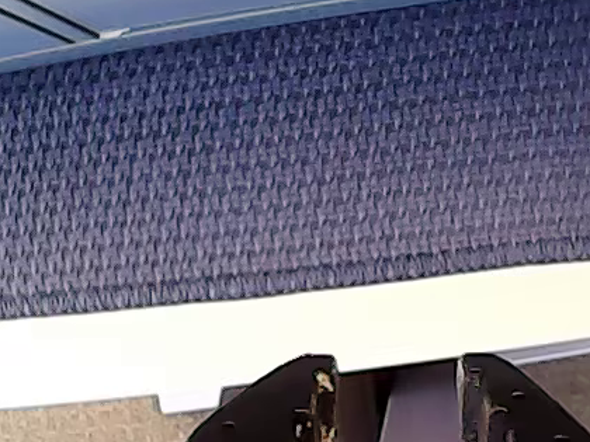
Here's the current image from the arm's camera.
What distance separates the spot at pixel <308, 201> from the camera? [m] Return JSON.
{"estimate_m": 0.376}
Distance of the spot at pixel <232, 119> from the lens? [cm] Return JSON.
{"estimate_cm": 37.5}
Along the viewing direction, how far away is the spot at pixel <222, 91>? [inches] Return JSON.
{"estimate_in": 14.7}
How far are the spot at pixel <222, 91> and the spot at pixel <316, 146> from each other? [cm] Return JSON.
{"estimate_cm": 4.4}
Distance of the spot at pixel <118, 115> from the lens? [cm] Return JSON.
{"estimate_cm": 38.0}
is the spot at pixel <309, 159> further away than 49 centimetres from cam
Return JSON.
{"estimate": false}
